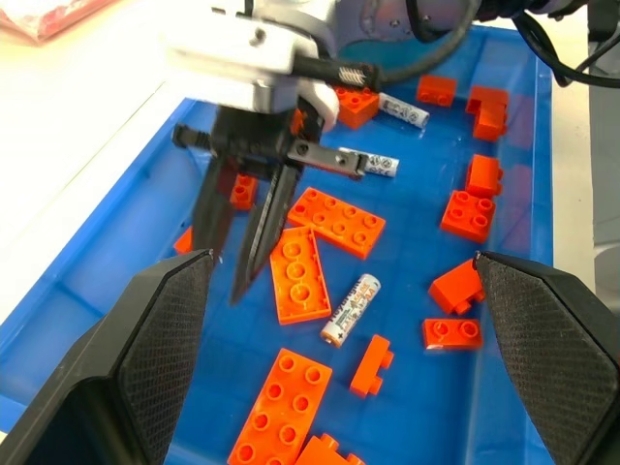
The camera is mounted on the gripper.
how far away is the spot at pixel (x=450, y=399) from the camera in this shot around 7.7 in
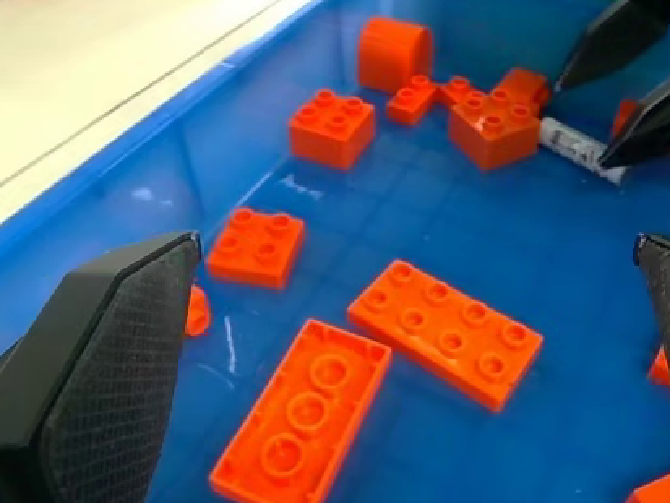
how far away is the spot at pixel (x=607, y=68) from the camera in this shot around 11.1 in
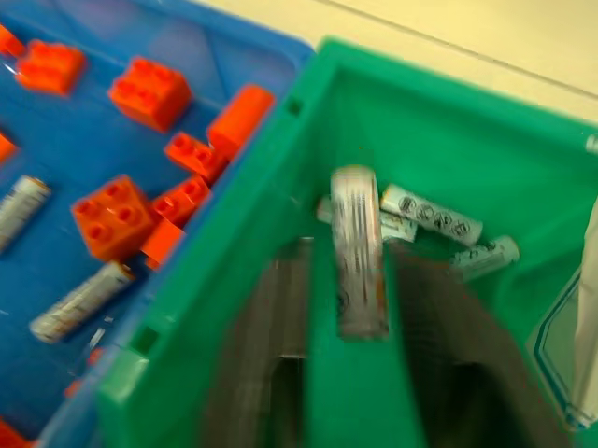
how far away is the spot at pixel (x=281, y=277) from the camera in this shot around 3.0 in
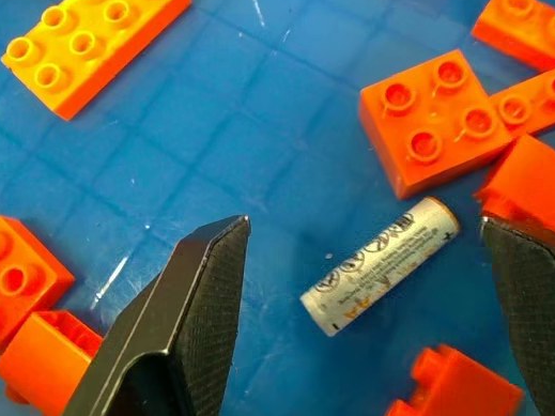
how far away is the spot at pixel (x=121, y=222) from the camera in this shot around 5.5 in
